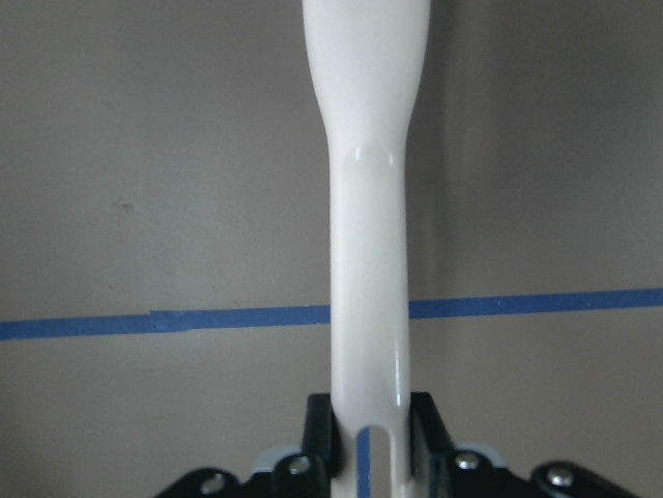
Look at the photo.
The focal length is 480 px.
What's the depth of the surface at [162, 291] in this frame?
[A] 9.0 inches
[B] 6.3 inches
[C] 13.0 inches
[A]
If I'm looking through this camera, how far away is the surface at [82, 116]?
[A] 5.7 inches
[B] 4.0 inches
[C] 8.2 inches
[C]
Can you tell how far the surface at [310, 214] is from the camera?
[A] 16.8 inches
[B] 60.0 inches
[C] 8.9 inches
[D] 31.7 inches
[C]
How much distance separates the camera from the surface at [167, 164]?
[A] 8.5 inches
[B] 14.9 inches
[A]
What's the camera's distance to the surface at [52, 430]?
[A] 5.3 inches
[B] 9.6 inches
[B]
